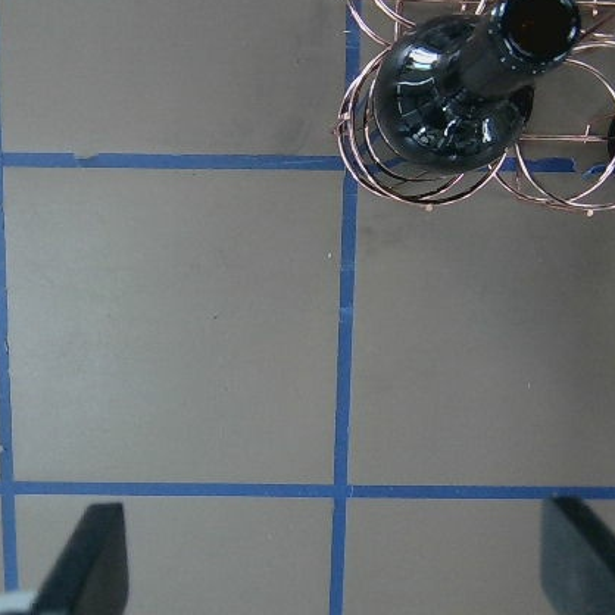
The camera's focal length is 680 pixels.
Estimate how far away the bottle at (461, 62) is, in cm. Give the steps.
Physical size ≈ 6.2 cm
Edge pixels: (412, 32), (532, 105)
Size in the image = √((532 − 412)² + (105 − 32)²) = 140 px
Depth = focal length × physical size / size in the image = 680 × 6.2 / 140 = 30.1 cm
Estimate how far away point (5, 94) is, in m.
0.459
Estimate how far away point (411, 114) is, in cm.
29.7
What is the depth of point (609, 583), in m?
0.115
